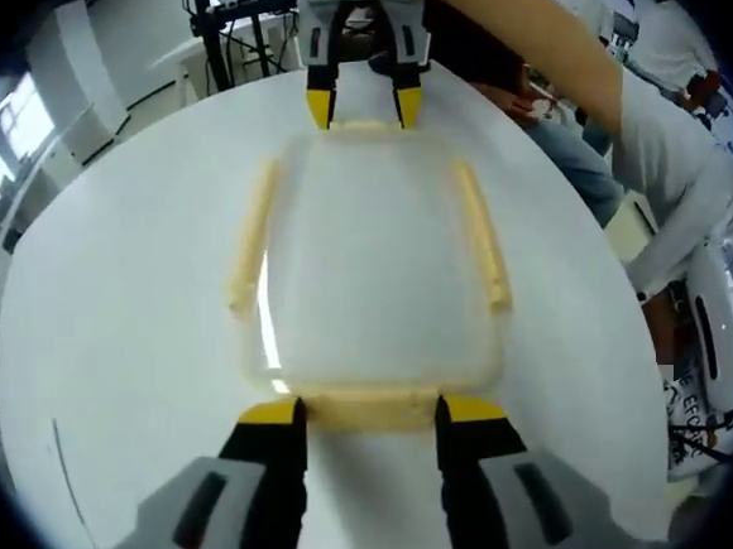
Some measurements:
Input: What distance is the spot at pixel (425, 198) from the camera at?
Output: Around 6.9 in.
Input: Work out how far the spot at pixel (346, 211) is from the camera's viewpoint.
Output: Around 6.7 in.
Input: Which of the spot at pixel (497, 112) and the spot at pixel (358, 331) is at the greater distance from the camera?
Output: The spot at pixel (497, 112).
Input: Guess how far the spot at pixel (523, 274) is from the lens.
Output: Around 5.9 in.
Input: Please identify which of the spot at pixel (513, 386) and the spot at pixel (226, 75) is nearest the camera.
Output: The spot at pixel (513, 386).
